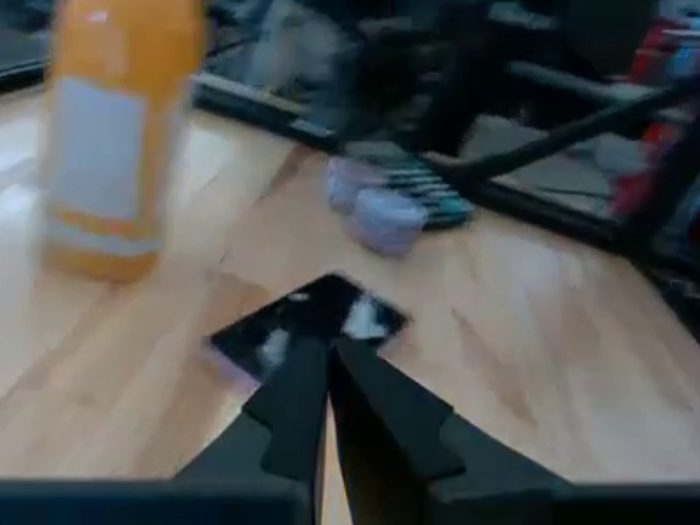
camera-to-point column 282, row 346 distance - 34 centimetres
depth order point column 445, row 372 vs point column 449, row 240 - farther - Point column 449, row 240
nearer of point column 634, row 284 and point column 666, row 338 - Point column 666, row 338
depth reading for point column 323, row 287 - 42 centimetres
point column 214, row 291 camera depth - 38 centimetres
d(point column 445, row 372, point column 214, row 291) - 17 centimetres
